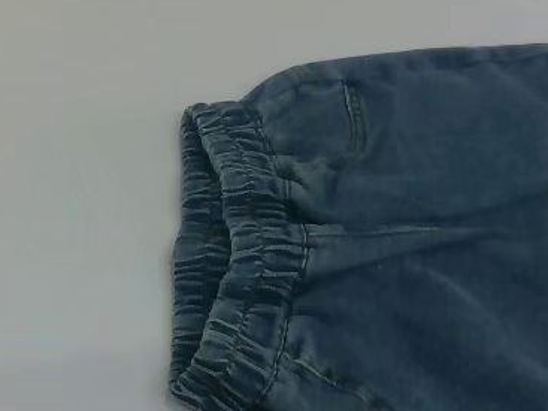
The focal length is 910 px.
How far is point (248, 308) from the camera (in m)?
0.499
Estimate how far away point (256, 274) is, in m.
0.509
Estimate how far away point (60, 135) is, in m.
0.588
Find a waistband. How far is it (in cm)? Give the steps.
Location: (226, 277)
Endpoints: (174, 264), (302, 272)
Apparent span = √((302 − 174)² + (272 − 264)²) = 128 px
Real span ≈ 7.3 cm
Distance from the camera = focal length × real span ÷ apparent span = 910 × 7.3 ÷ 128 = 51.9 cm
